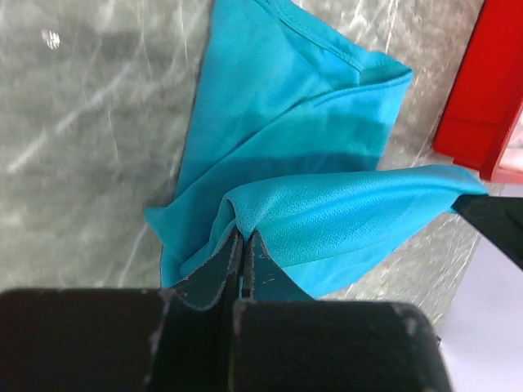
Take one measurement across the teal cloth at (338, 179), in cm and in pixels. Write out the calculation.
Physical size ≈ 19.0 cm
Edge pixels: (189, 130), (438, 213)
Size in the image = √((438 - 189)² + (213 - 130)²) = 262 px
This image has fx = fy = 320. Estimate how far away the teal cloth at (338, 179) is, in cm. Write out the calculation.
Distance = focal length × physical size / size in the image = 320 × 19.0 / 262 = 23.2 cm
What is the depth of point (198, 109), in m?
0.199
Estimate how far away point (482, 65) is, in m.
0.348
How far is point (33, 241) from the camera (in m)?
0.173
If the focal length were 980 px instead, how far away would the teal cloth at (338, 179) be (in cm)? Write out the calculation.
Distance = focal length × physical size / size in the image = 980 × 19.0 / 262 = 71.1 cm
